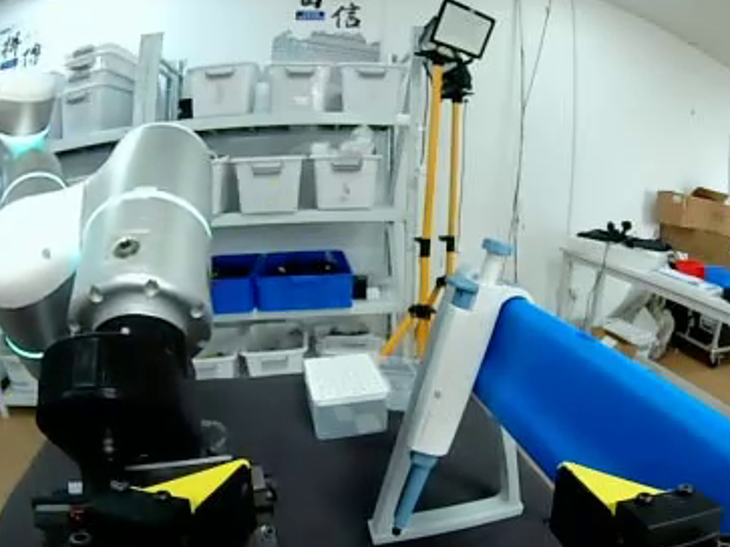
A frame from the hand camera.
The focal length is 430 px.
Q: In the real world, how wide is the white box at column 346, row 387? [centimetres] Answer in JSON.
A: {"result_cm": 10.4}
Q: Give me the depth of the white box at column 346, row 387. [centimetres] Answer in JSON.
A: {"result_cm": 56.7}
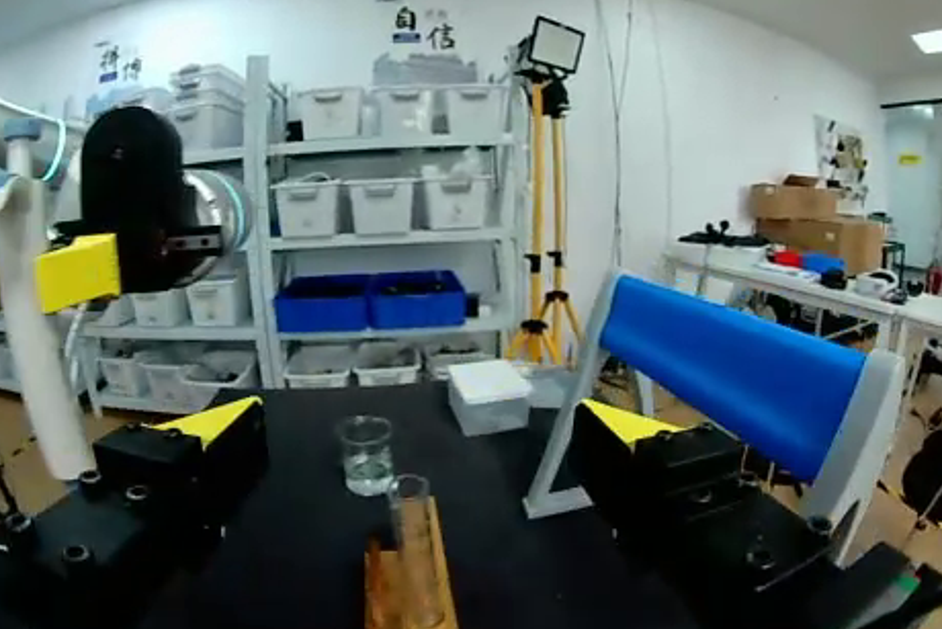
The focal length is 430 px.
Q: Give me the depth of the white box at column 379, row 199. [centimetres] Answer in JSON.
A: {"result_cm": 176.6}
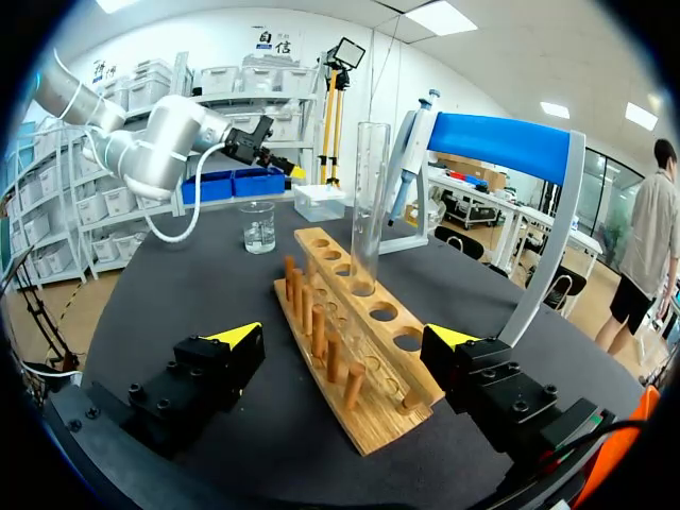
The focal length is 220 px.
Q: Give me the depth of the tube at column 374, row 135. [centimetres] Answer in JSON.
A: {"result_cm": 11.8}
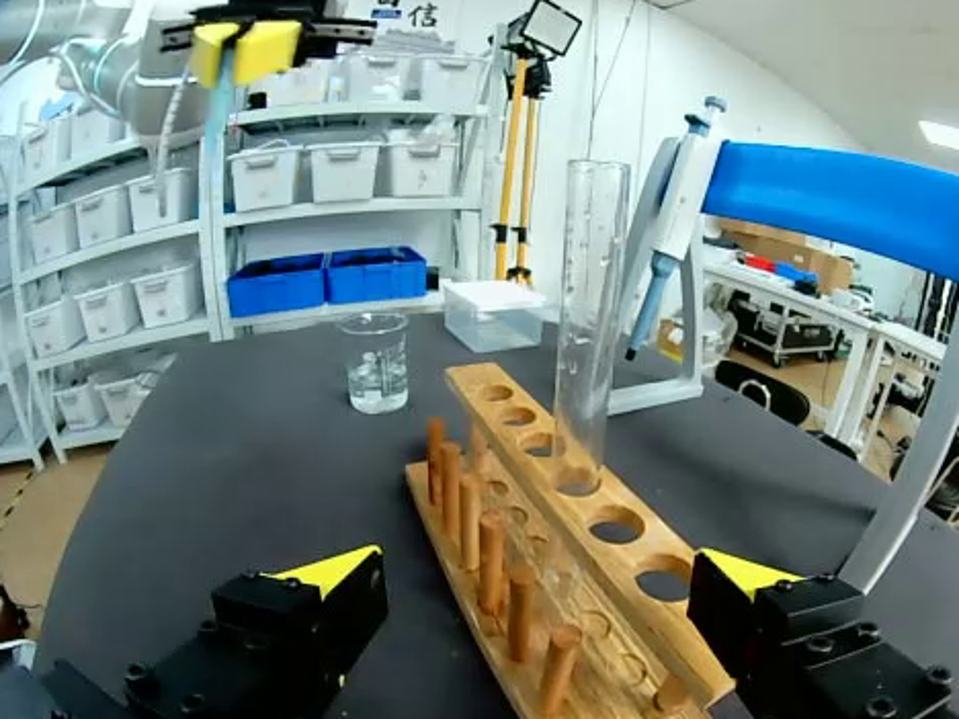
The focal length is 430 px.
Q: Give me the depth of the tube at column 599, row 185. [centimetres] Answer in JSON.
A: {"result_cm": 11.8}
